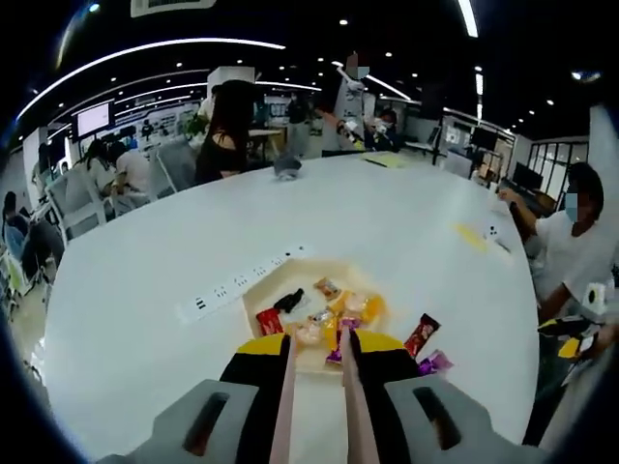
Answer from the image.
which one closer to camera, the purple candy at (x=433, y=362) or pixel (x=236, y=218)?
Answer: the purple candy at (x=433, y=362)
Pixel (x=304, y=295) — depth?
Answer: 0.321 m
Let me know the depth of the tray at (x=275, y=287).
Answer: 0.323 m
